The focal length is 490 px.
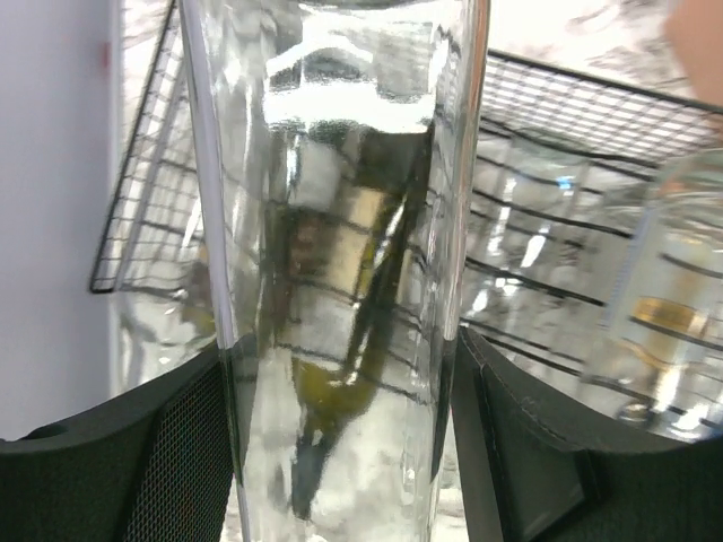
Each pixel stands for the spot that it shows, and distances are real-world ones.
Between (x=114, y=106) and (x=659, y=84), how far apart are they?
46.9cm

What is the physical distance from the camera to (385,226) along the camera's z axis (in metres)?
0.094

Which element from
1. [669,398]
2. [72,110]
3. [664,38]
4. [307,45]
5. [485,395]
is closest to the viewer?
[307,45]

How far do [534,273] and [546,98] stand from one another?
0.139 metres

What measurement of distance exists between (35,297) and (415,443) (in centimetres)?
40.2

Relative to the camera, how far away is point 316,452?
10.9cm

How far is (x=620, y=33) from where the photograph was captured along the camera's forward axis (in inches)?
14.75

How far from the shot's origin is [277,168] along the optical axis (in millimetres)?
89

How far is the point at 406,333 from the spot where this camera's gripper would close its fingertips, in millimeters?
49

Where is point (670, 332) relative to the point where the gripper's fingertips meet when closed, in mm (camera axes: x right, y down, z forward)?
(142, 7, 65)

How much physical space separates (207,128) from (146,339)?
1.305 feet

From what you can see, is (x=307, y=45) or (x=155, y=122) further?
(x=155, y=122)

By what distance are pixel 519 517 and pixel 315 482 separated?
49 millimetres

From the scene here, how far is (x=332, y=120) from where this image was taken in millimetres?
86

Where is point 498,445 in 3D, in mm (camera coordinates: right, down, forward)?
(26, 33, 92)

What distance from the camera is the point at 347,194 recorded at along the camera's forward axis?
0.091 metres

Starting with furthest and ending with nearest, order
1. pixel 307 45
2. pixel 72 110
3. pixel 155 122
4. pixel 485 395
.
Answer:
pixel 72 110
pixel 155 122
pixel 485 395
pixel 307 45

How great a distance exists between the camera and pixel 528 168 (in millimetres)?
385

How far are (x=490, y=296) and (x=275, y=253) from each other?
1.052 feet

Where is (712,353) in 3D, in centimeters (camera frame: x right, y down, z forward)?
(14.9, 3.5, 20.2)

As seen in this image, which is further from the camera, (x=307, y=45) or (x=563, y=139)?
(x=563, y=139)

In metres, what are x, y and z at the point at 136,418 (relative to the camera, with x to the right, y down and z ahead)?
(-0.037, 0.024, 0.080)

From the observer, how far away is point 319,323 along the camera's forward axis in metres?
0.099

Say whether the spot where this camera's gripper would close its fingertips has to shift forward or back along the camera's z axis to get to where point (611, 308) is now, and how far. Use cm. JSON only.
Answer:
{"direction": "forward", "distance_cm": 8.5}

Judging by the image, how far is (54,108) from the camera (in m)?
0.419

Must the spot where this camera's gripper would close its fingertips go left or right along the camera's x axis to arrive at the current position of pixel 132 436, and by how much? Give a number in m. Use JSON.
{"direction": "left", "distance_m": 0.031}

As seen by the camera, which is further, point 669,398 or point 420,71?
point 669,398
